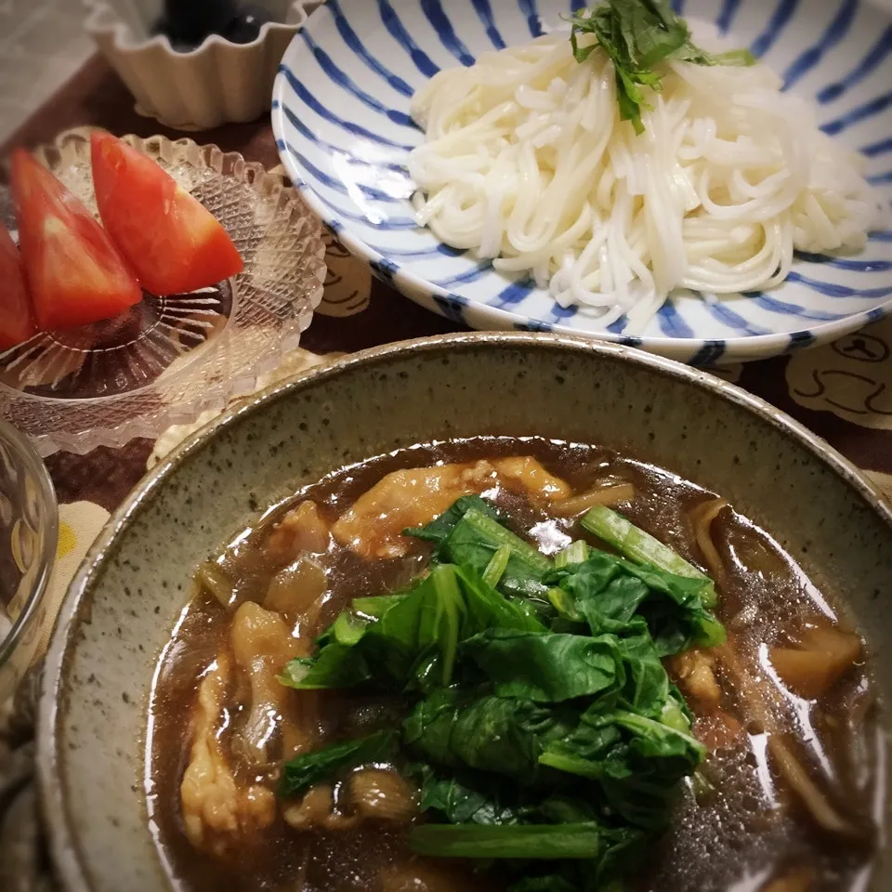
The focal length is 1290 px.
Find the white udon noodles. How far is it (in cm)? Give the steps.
Position in the image: (627, 186)
Opposite edges: (412, 152), (876, 208)
Size in the image = sqrt((876 - 412)**2 + (208 - 152)**2) = 467 px
Physical size ~ 14.9 cm
Depth = focal length * physical size / size in the image = 1290 * 14.9 / 467 = 41.2 cm
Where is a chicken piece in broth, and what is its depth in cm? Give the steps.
Position in the image: (434, 500)
Opposite edges: (332, 530), (544, 468)
Size in the image = sqrt((544 - 332)**2 + (530 - 468)**2) = 221 px
Physical size ~ 5.2 cm
Depth = focal length * physical size / size in the image = 1290 * 5.2 / 221 = 30.4 cm
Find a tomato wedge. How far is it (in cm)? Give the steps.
Position in the image: (65, 253)
Opposite edges: (15, 152), (98, 320)
Size in the image = sqrt((98 - 15)**2 + (320 - 152)**2) = 187 px
Physical size ~ 5.4 cm
Depth = focal length * physical size / size in the image = 1290 * 5.4 / 187 = 37.3 cm
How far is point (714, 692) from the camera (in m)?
0.275
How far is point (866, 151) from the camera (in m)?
0.438
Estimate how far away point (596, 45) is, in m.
0.416
